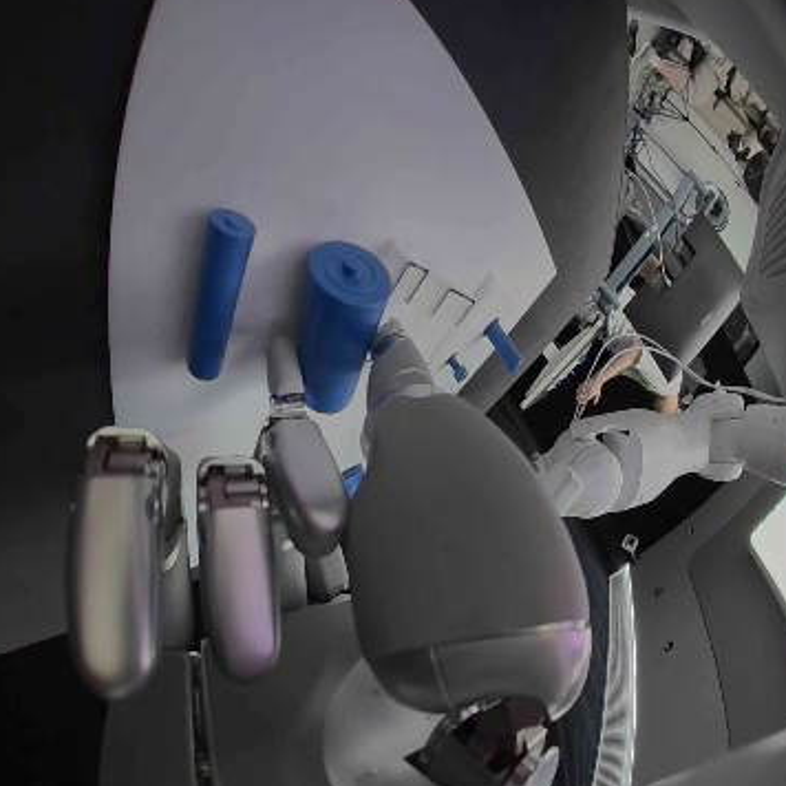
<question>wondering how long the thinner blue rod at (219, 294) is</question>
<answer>Approx. 4.8 centimeters</answer>
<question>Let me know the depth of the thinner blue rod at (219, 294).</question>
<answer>Approx. 8.2 centimeters</answer>
